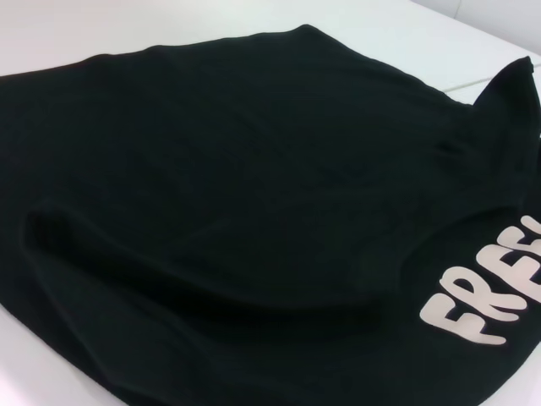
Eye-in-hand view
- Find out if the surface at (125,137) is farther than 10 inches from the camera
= Yep
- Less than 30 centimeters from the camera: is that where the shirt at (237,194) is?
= Nope
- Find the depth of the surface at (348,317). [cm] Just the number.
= 28.3
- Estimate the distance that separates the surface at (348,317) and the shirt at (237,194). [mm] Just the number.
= 126
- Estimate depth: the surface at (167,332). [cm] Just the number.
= 25.6
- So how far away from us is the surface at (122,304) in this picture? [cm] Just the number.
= 26.5
